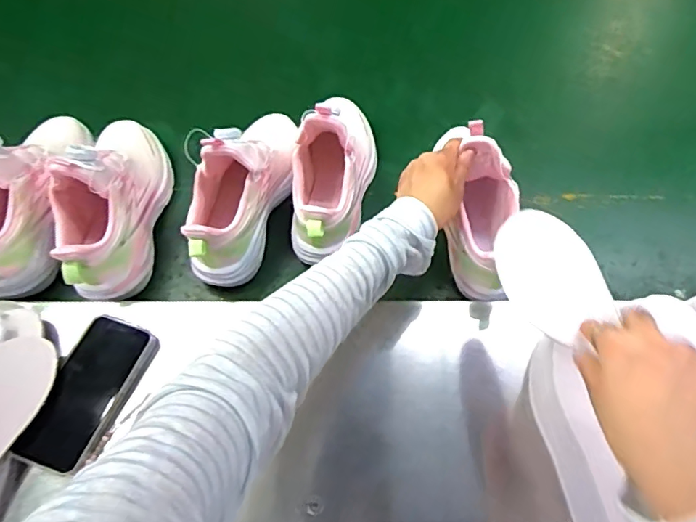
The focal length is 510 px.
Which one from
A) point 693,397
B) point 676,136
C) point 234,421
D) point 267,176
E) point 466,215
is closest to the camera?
point 693,397

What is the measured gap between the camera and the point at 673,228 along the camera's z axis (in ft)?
2.068

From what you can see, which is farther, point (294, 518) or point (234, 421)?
point (294, 518)

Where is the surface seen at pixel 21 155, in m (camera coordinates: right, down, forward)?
(-0.370, -0.124, 0.643)

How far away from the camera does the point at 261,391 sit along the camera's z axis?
41.4 cm

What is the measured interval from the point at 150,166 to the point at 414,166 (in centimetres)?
35.1

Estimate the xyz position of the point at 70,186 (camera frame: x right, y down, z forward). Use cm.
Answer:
(-32.5, -9.1, 65.9)

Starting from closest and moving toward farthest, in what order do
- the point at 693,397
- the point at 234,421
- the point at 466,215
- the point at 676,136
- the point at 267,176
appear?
1. the point at 693,397
2. the point at 234,421
3. the point at 466,215
4. the point at 267,176
5. the point at 676,136

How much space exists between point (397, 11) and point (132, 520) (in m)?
0.781

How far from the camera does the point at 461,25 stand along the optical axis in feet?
2.724

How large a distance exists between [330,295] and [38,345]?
12.66 inches

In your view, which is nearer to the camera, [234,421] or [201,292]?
[234,421]

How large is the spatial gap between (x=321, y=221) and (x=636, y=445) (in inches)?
15.04

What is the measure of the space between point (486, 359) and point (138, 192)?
48.6 cm

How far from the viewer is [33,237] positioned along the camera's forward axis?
64.3 cm

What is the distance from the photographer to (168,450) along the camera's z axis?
34.1cm

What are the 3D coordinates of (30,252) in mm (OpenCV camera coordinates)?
(-360, -12, 648)

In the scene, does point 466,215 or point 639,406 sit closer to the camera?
point 639,406

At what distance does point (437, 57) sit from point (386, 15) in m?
0.107

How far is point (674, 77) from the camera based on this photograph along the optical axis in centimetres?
77.1

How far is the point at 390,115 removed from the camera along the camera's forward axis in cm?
76.9

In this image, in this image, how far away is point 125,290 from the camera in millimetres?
639

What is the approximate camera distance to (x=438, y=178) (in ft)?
1.745
